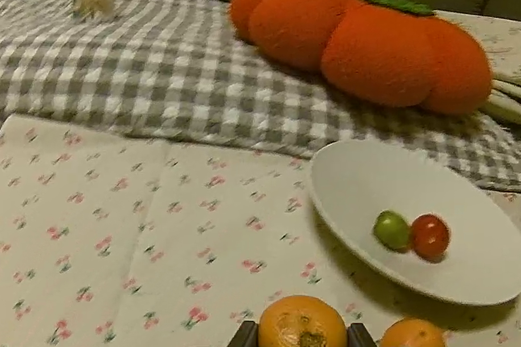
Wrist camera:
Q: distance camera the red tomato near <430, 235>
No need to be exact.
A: The camera is 13 in from the red tomato near <430, 235>.
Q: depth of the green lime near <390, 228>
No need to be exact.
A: I'd estimate 13 in.
